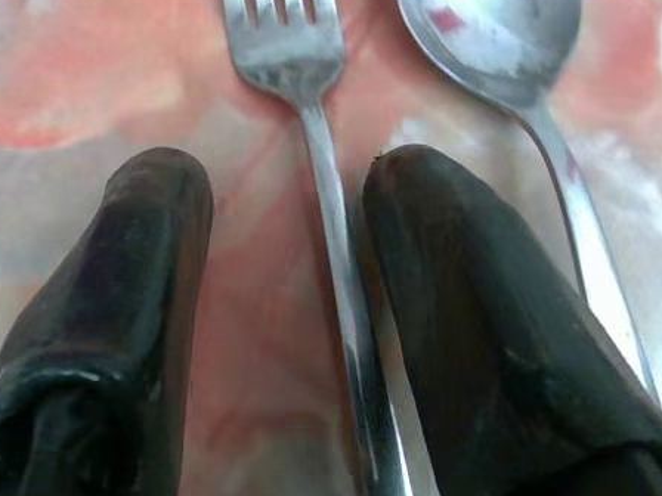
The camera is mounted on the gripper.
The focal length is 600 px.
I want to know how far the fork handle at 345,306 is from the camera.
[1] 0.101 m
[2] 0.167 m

1

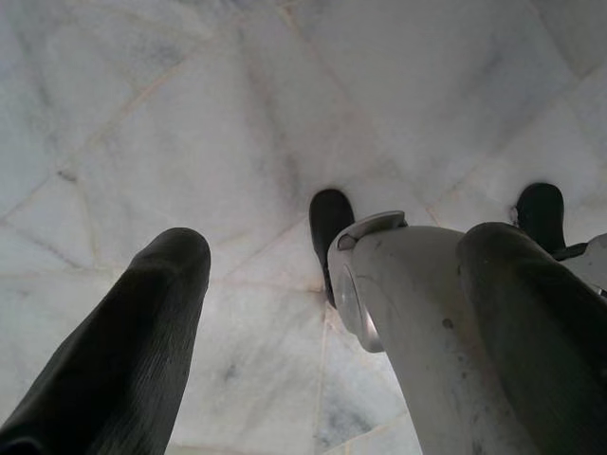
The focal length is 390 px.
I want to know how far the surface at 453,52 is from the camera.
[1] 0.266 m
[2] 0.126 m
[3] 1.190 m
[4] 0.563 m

4

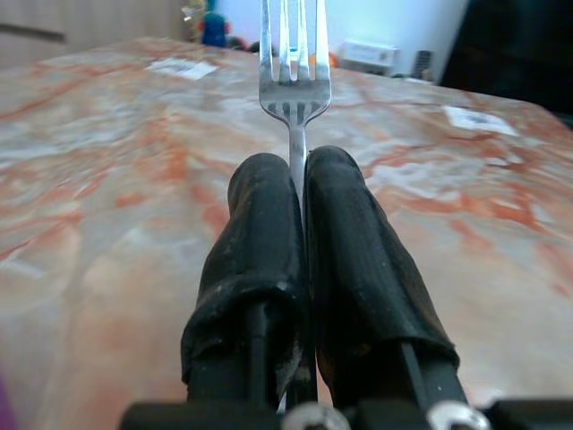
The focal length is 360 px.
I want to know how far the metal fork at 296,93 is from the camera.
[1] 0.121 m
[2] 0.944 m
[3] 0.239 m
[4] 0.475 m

1

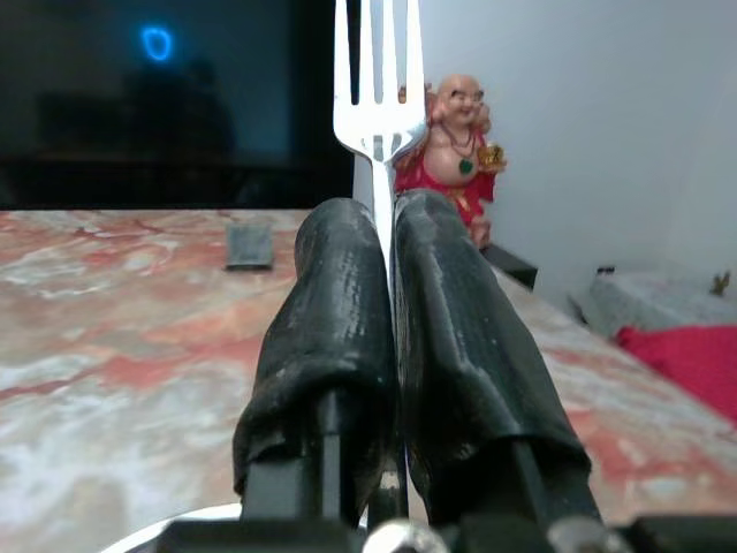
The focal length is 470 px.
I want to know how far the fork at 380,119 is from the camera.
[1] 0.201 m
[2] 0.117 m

2

